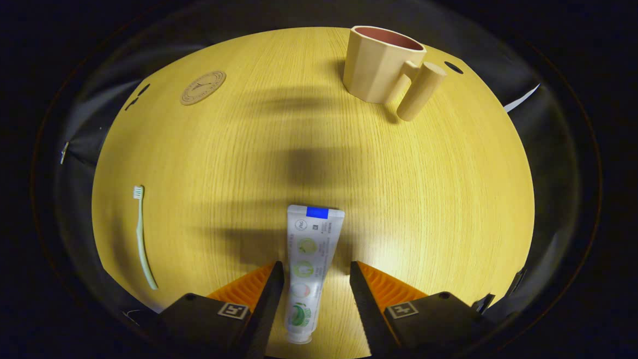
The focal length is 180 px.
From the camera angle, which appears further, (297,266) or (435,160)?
(435,160)

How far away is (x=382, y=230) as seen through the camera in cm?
15.2

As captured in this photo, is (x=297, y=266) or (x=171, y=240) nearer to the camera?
(x=297, y=266)

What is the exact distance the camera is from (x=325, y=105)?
191mm

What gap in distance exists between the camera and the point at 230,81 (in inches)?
8.29

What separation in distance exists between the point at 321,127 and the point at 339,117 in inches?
1.03

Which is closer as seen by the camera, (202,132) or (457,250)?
(457,250)

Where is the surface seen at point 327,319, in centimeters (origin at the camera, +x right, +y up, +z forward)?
(1.0, -16.7, 12.8)

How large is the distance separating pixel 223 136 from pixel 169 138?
0.364 ft

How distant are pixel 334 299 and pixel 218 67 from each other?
43.7cm

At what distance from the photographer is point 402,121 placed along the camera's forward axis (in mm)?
184

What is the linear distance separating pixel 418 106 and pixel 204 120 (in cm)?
25.6

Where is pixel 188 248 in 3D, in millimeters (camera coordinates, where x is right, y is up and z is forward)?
(-151, -88, 147)

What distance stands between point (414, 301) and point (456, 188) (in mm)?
162

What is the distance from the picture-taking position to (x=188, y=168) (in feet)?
0.568

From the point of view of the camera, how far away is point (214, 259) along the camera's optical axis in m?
0.145

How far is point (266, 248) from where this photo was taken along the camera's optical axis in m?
0.149

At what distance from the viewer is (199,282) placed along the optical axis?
0.136 metres

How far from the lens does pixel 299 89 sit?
19.9 cm

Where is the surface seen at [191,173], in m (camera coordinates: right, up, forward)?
(-0.153, 0.010, 0.171)

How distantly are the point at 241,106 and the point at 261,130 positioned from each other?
0.189 feet
